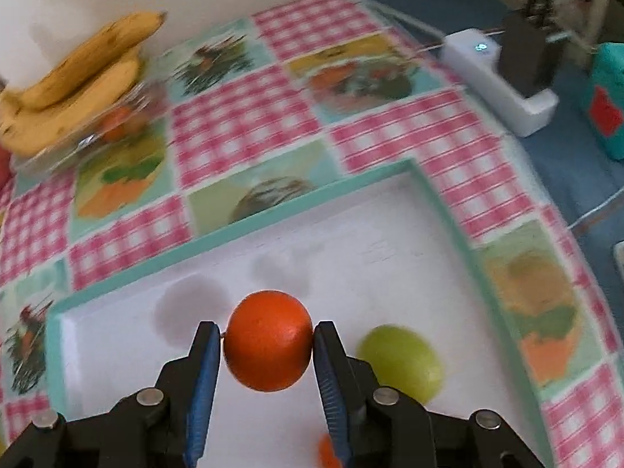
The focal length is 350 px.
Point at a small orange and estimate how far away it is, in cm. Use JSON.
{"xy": [269, 329], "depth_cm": 10.3}
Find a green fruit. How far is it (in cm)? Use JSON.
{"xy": [404, 363], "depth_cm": 15.0}
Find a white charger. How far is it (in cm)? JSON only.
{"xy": [470, 53], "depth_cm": 23.1}
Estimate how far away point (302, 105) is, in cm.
27.4
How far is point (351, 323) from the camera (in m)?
0.199
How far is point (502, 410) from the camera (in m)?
0.150
